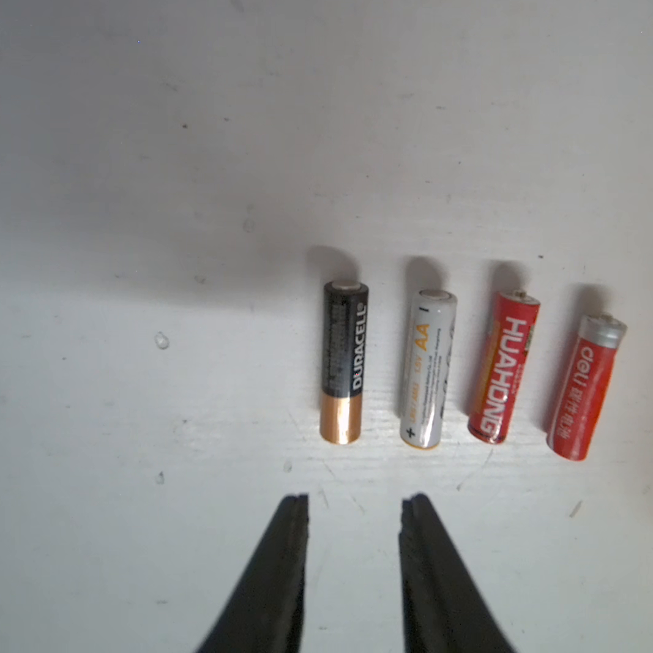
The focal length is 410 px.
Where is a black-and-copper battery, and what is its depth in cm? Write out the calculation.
Pixel: (345, 294)
Edge pixels: (341, 444), (346, 280)
Size in the image = sqrt((346 - 341)^2 + (444 - 280)^2) = 164 px
True size: about 4.9 cm
Distance = focal length * true size / size in the image = 410 * 4.9 / 164 = 12.3 cm
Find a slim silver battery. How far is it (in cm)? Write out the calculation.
Pixel: (434, 305)
Edge pixels: (416, 447), (436, 289)
Size in the image = sqrt((436 - 416)^2 + (447 - 289)^2) = 159 px
True size: about 4.9 cm
Distance = focal length * true size / size in the image = 410 * 4.9 / 159 = 12.6 cm
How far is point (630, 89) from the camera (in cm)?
12.5
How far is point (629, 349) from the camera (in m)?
0.148
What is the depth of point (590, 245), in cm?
13.7
